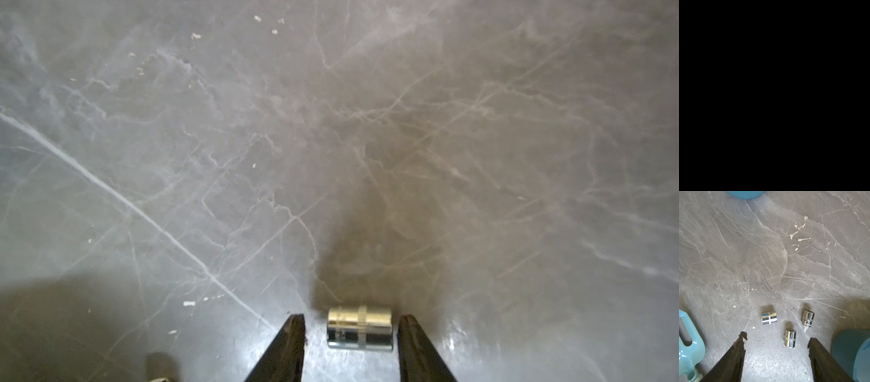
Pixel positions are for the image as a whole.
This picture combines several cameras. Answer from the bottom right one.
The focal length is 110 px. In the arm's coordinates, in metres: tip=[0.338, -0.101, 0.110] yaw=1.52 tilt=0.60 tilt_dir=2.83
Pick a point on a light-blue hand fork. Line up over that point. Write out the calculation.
Light-blue hand fork: at (679, 363)
Where the gripper would land: (766, 322)
Offset right in the image ≈ -0.131 m
Offset up in the image ≈ -0.057 m
Image right, in the arm's axes = (cos(yaw), sin(yaw)) = (cos(1.52), sin(1.52)) = (0.051, 0.999)
Image up, in the arm's axes = (-sin(yaw), cos(yaw)) = (-0.999, 0.051)
Move = offset right × image right + offset up × image up = -0.131 × (0.051, 0.999) + (-0.057) × (-0.999, 0.051) = (0.050, -0.134) m
Goal = tip + move = (0.338, -0.101) + (0.050, -0.134) = (0.388, -0.235) m
Length of the move = √(0.050² + (-0.134)²) = 0.143 m
Lined up before the move (within 0.02 m)? 0.143 ≥ 0.02, so no
